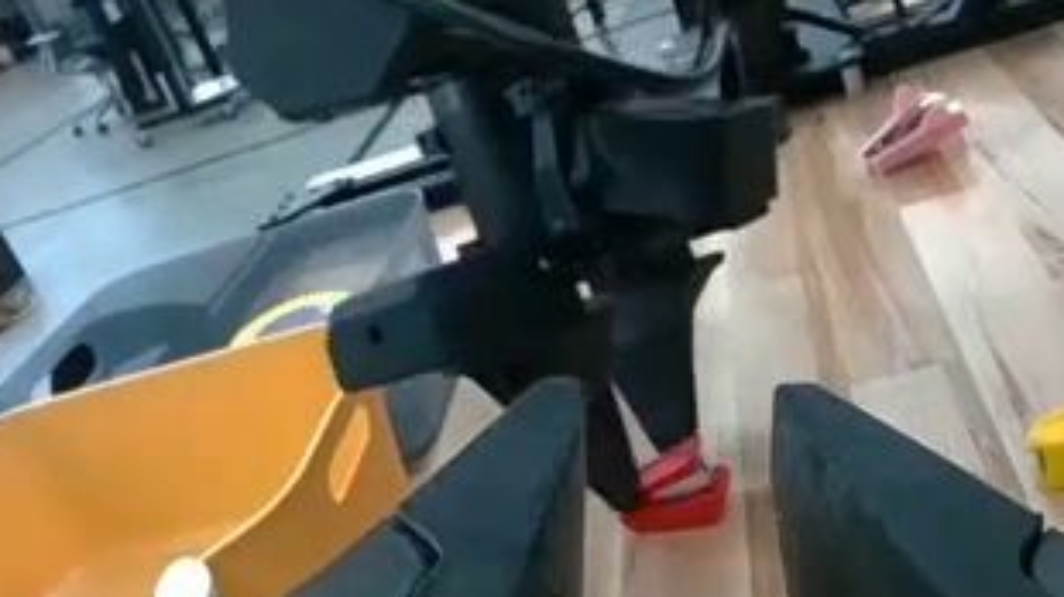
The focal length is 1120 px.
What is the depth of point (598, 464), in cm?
37.2
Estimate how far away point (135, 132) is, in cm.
514.5
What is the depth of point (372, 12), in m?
0.294
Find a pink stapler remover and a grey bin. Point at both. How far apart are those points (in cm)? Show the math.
Pink stapler remover: pixel (928, 125), depth ≈ 58.9 cm
Grey bin: pixel (173, 313), depth ≈ 63.9 cm
Difference across the image ≈ 43.2 cm
Depth difference = 63.9 − 58.9 = 5.0 cm
Distance = √(difference across the image² + depth difference²) = √(43.2² + 5.0²) = 43.5 cm
